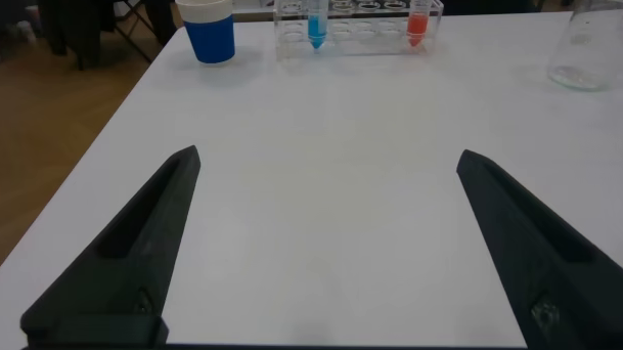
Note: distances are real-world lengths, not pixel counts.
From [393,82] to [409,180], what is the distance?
0.616 ft

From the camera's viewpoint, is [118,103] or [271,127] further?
[118,103]

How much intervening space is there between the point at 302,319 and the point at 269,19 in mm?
2082

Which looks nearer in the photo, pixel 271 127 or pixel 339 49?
pixel 271 127

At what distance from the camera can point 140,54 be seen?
2.11 meters

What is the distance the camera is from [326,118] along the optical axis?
391 millimetres

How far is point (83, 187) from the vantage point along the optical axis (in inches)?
12.30

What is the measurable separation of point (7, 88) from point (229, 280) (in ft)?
8.31

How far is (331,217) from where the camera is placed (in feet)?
0.93

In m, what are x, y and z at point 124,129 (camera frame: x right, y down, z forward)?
(-0.221, -0.054, 0.380)

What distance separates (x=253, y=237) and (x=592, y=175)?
32.1cm

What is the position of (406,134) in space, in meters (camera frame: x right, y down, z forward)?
(0.104, -0.044, 0.366)

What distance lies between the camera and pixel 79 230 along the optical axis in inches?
10.87

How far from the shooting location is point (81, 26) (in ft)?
6.09

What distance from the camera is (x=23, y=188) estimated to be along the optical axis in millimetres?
1310

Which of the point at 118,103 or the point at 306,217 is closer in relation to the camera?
the point at 306,217

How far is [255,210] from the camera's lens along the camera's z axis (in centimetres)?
29.1
